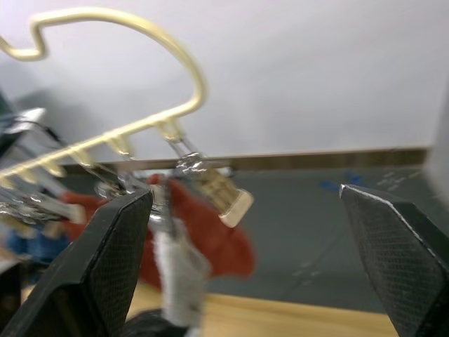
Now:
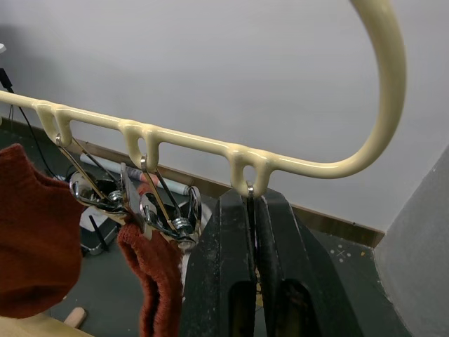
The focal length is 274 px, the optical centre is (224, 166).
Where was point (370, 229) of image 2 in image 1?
[414, 148]
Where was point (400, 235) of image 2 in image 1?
[445, 143]
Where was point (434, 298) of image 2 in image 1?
out of view
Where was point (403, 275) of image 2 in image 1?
out of view
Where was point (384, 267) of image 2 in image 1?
[440, 179]
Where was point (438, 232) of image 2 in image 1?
out of view
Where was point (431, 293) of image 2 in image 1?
out of view
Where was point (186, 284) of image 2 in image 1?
on the gripper
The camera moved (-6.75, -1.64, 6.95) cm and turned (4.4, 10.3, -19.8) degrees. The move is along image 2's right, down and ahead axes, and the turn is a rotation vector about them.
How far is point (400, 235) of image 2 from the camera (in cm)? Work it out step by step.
Same point in image 1: (445, 143)
Lens distortion: too large to triangulate
Depth by eye ~ 88.3 cm
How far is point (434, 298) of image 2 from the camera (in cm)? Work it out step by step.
Same point in image 1: out of view, so can't triangulate
Depth by eye ~ 71.1 cm
